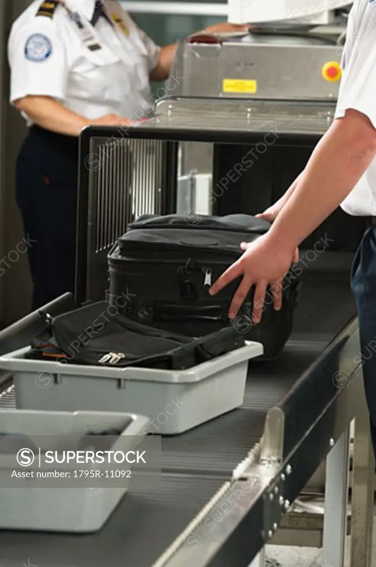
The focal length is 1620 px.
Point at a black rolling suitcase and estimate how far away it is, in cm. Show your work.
Pixel: (188, 276)
Opposite edges: (113, 248), (292, 316)
Span in pixels = √((292 − 113)² + (316 − 248)²) = 191 px
Actual span ≈ 36.9 cm
Distance from the camera = focal length × actual span ÷ span in pixels = 1620 × 36.9 ÷ 191 = 313.0 cm
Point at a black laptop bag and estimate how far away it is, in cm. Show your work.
Pixel: (123, 343)
Opposite edges: (37, 337), (242, 346)
Span in pixels = √((242 − 37)² + (346 − 337)²) = 205 px
Actual span ≈ 36.1 cm
Distance from the camera = focal length × actual span ÷ span in pixels = 1620 × 36.1 ÷ 205 = 285.3 cm
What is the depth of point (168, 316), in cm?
314.5
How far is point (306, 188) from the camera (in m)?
2.709
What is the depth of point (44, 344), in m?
2.842
